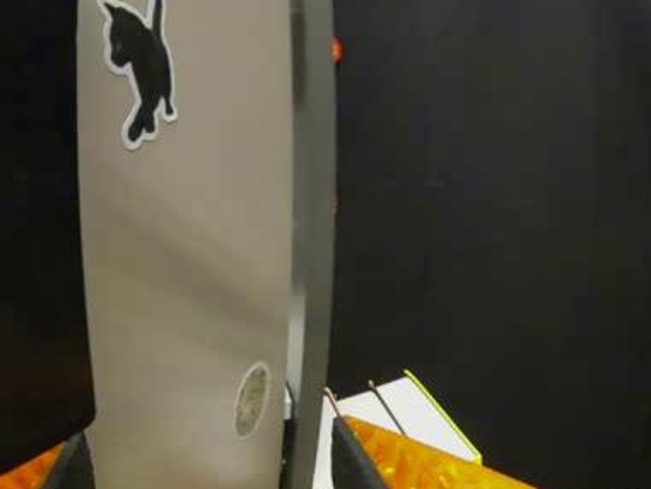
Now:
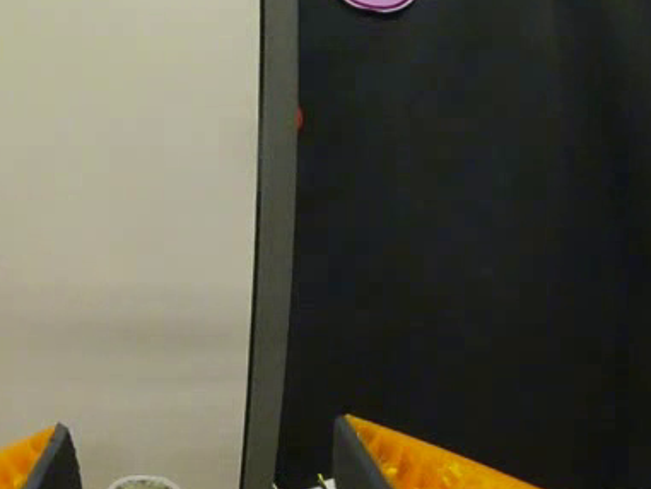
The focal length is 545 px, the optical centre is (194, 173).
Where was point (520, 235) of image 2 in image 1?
[557, 174]
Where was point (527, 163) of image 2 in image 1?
[560, 102]
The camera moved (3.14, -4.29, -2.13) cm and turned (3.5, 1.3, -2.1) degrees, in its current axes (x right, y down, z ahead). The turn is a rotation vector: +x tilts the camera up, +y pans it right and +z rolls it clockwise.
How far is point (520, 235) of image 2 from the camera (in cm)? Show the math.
In image 1: (557, 174)
Lens distortion: too large to triangulate
Estimated depth ≈ 73.1 cm
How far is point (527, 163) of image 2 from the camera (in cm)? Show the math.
In image 1: (560, 102)
Lens distortion: too large to triangulate
Estimated depth ≈ 73.6 cm
